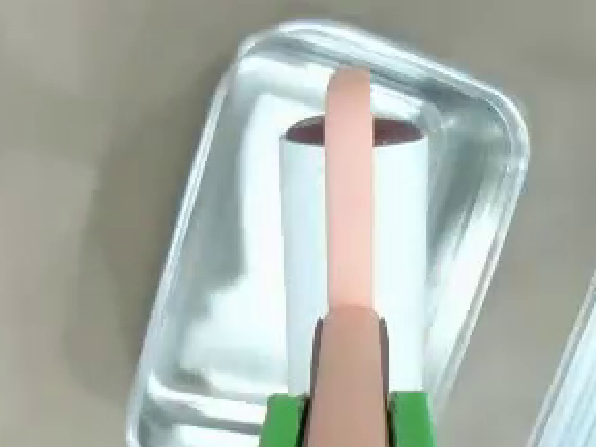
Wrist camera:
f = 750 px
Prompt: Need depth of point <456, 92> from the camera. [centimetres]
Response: 28.2 cm.

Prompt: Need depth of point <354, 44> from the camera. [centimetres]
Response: 25.4 cm.

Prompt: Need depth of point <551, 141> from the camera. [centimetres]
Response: 35.7 cm.

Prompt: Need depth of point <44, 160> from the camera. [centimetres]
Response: 28.8 cm.

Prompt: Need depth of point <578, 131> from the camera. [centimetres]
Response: 36.1 cm.

